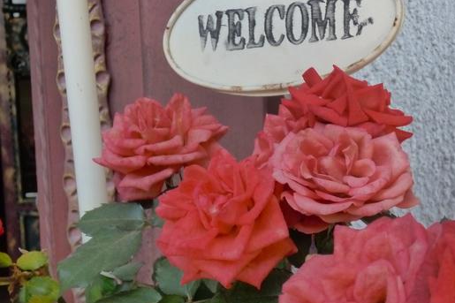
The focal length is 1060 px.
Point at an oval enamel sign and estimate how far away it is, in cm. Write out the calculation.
Pixel: (282, 23)
Edge pixels: (163, 48), (400, 0)
Size in the image = √((400 − 163)² + (48 − 0)²) = 242 px
Real size ≈ 12.8 cm
Depth = focal length × real size / size in the image = 1060 × 12.8 / 242 = 56.1 cm
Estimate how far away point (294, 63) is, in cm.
56.2
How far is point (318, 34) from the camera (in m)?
0.56
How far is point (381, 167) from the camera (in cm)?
45.3
